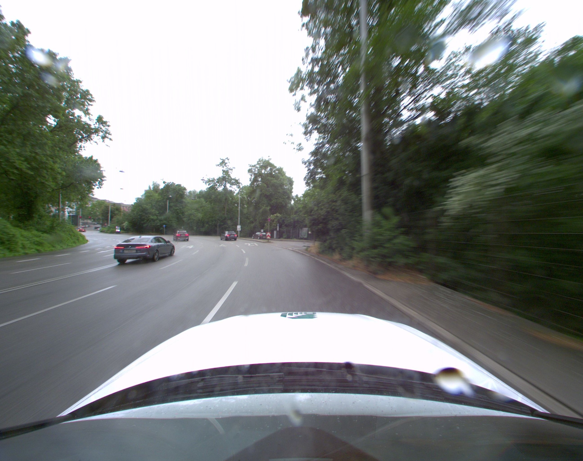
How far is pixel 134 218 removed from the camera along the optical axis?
6898 cm

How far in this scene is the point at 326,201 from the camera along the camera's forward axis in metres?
12.2

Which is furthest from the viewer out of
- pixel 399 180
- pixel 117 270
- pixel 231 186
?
pixel 231 186

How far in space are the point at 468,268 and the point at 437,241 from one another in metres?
1.29

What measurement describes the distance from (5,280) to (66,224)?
23106mm

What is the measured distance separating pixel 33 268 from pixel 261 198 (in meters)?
40.1

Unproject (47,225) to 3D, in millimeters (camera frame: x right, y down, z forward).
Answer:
(-30063, -441, 26448)

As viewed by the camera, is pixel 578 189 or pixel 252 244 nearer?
pixel 578 189

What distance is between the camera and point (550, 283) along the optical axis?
362cm

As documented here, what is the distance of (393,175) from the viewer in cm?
812

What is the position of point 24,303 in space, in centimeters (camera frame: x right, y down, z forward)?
(-630, 170, 506)

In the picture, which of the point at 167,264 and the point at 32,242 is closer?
the point at 167,264

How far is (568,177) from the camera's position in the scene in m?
3.01

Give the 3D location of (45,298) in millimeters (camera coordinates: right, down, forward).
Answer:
(-6263, 1712, 5466)

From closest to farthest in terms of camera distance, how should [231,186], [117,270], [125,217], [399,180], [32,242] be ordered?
[399,180], [117,270], [32,242], [231,186], [125,217]

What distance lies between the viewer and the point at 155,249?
11.9 meters

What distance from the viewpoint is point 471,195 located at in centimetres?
418

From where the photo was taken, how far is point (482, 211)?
4.25 meters

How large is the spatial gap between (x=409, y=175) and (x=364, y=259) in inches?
124

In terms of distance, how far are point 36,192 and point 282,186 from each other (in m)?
39.5

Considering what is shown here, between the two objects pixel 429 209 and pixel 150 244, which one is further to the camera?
pixel 150 244

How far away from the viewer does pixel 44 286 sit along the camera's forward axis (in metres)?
6.83

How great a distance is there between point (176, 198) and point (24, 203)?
56.0m
